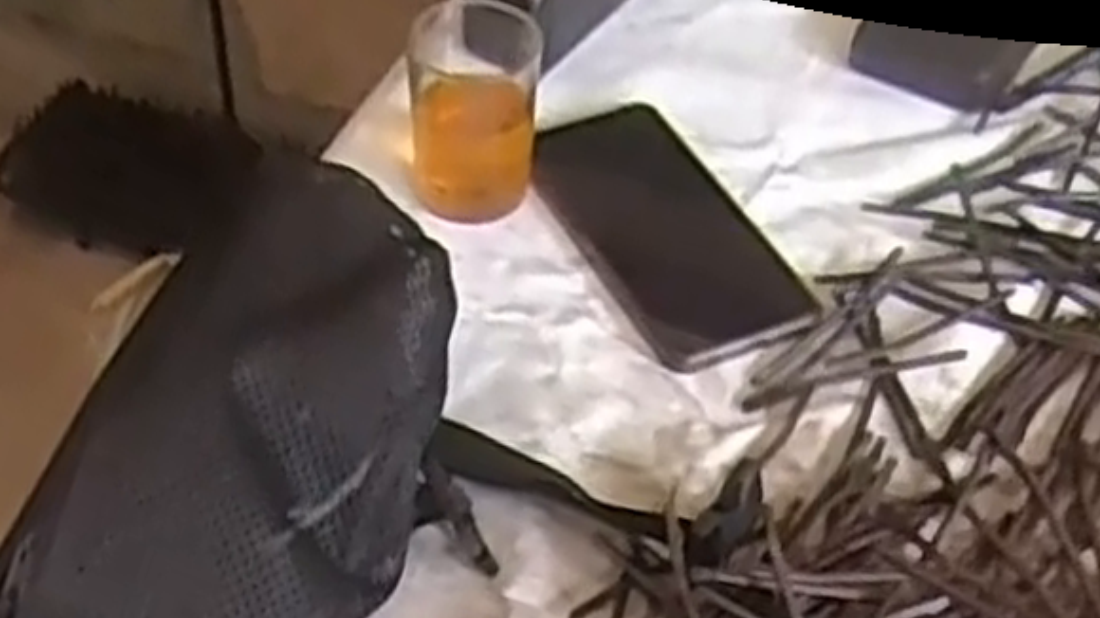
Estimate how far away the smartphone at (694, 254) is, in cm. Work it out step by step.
Opposite edges: (580, 118), (754, 349)
Real span parallel to the image plane ≈ 13.2 cm
Span in pixels = √((754 - 580)² + (349 - 118)²) = 289 px
Focal length ≈ 1460 px
Depth = focal length × real span / span in pixels = 1460 × 13.2 / 289 = 66.7 cm
